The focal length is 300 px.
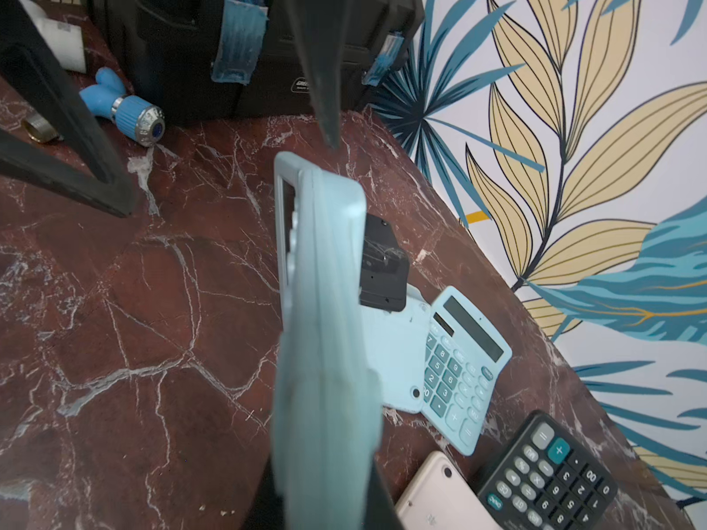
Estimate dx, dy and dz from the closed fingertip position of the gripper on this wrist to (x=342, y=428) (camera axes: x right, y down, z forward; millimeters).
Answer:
(6, -16, -31)

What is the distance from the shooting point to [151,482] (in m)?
0.188

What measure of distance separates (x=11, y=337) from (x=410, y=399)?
32.3 cm

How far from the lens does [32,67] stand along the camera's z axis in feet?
0.314

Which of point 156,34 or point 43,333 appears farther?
point 156,34

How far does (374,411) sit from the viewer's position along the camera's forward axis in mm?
71

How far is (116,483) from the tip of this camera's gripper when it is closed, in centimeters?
18.4

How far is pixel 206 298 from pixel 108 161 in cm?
16.0

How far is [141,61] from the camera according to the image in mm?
255

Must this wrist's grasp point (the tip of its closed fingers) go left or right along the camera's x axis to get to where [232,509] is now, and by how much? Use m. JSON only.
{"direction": "left", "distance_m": 0.079}

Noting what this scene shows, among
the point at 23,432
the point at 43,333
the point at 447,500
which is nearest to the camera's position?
the point at 23,432

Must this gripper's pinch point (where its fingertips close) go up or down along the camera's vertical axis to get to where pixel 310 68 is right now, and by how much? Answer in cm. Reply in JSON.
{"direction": "up", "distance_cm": 10.2}

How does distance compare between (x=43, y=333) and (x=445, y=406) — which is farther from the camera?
(x=445, y=406)

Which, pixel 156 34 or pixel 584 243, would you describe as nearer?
pixel 156 34

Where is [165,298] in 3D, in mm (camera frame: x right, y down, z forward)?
(-161, 27, 239)

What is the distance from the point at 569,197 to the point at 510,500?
0.423 meters

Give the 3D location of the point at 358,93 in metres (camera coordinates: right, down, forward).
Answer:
(0.006, -0.271, 0.505)

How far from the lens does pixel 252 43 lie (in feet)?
0.929

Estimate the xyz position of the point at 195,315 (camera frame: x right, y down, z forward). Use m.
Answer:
(-0.138, 0.041, 0.248)

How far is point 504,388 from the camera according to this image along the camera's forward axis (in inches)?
17.38

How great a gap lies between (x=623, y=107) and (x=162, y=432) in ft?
2.104

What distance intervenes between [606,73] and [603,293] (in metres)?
0.313

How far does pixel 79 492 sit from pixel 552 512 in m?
0.407

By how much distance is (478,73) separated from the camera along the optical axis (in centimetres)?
51.5

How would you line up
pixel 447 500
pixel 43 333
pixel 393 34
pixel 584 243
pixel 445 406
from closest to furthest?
pixel 43 333 < pixel 447 500 < pixel 445 406 < pixel 393 34 < pixel 584 243

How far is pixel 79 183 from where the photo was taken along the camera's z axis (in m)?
0.103

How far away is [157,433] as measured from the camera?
7.87 inches
